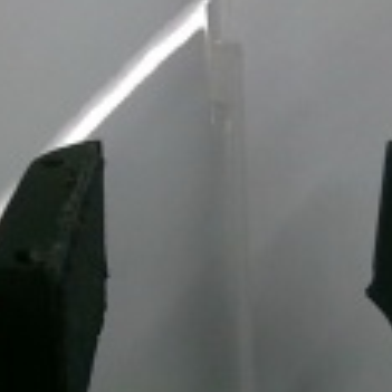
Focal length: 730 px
What's the distance to the point at (85, 115) from the camera position?
approx. 149 mm
the depth at the point at (45, 75)?
approx. 153 mm
How far back from the lens is the point at (246, 8)?
approx. 157 mm
which is deeper the point at (35, 239) or the point at (145, 175)
the point at (145, 175)
